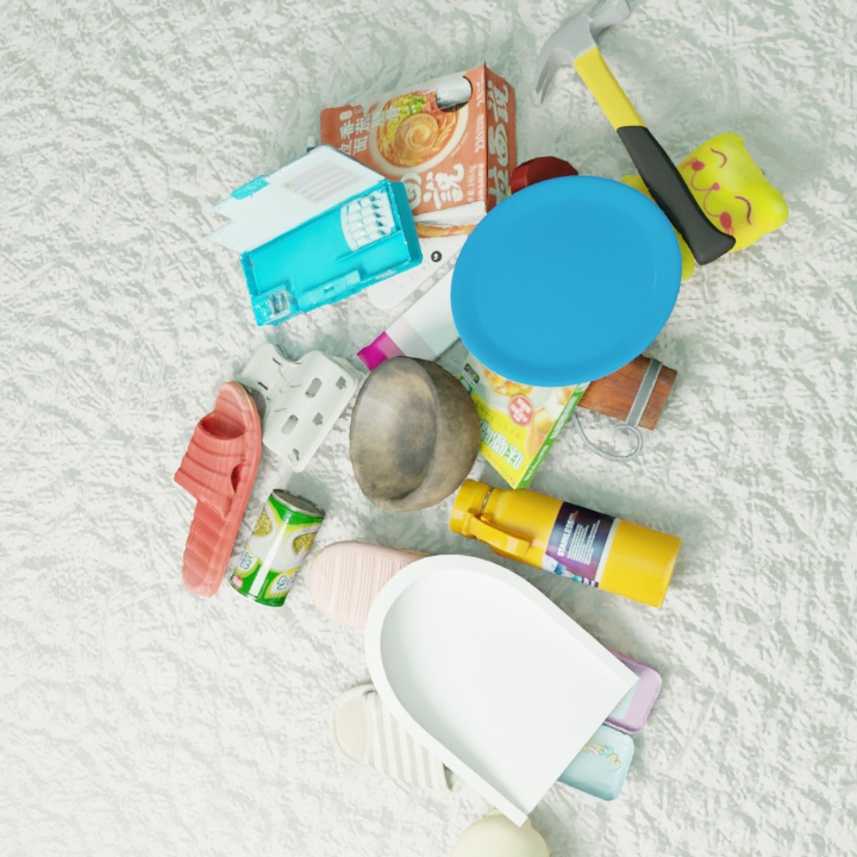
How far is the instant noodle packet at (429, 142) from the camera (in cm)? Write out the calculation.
Opposite edges: (319, 138), (516, 138)
Real size across the line of sight ≈ 21.3 cm
Size in pixels = 516 - 319 = 197 px
Focal length ≈ 1090 px
Depth = focal length × real size / size in pixels = 1090 × 21.3 / 197 = 117.9 cm
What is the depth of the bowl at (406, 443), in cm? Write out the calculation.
Opposite edges: (410, 357), (410, 511)
Real size across the line of sight ≈ 16.2 cm
Size in pixels = 511 - 357 = 154 px
Depth = focal length × real size / size in pixels = 1090 × 16.2 / 154 = 114.7 cm
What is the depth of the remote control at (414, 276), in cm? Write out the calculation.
Opposite edges: (377, 308), (463, 234)
Real size across the line of sight ≈ 12.5 cm
Size in pixels = √((463 - 377)² + (308 - 234)²) = 113 px
Depth = focal length × real size / size in pixels = 1090 × 12.5 / 113 = 120.6 cm
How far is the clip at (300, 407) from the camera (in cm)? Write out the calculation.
Opposite edges: (346, 361), (278, 460)
Real size across the line of sight ≈ 13.5 cm
Size in pixels = √((346 - 278)² + (460 - 361)²) = 120 px
Depth = focal length × real size / size in pixels = 1090 × 13.5 / 120 = 122.6 cm
